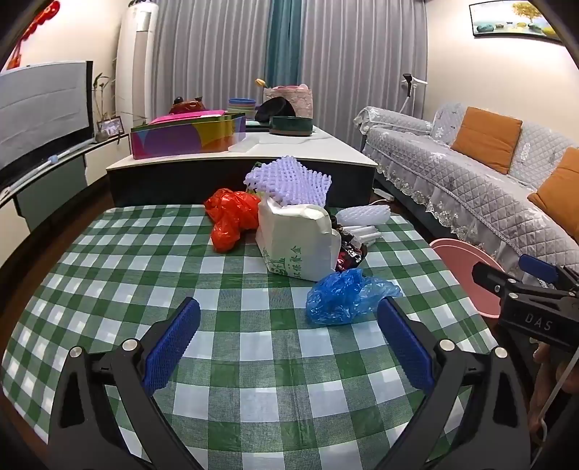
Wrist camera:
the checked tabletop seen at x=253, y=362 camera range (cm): 17.7
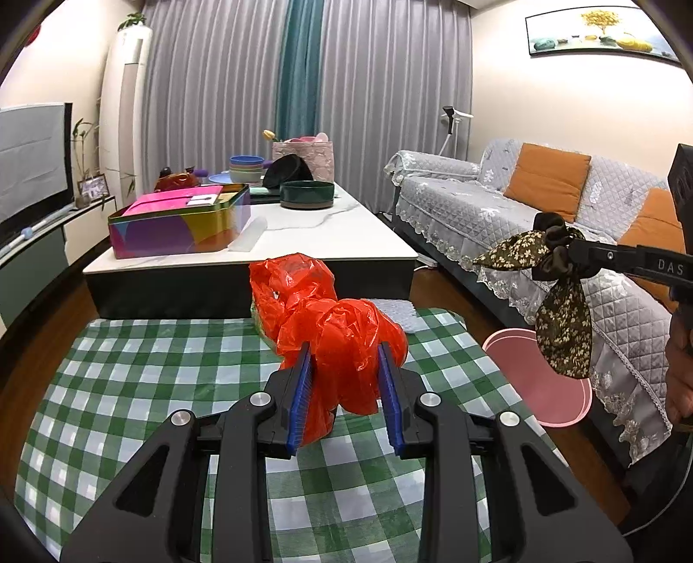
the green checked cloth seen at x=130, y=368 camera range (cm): 26.5
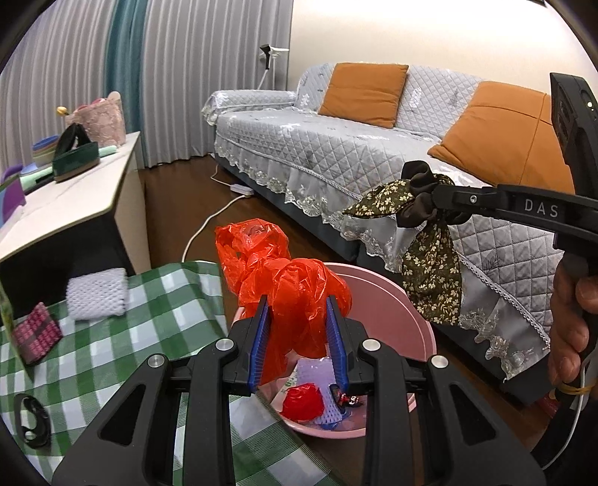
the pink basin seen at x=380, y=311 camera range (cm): 33.6
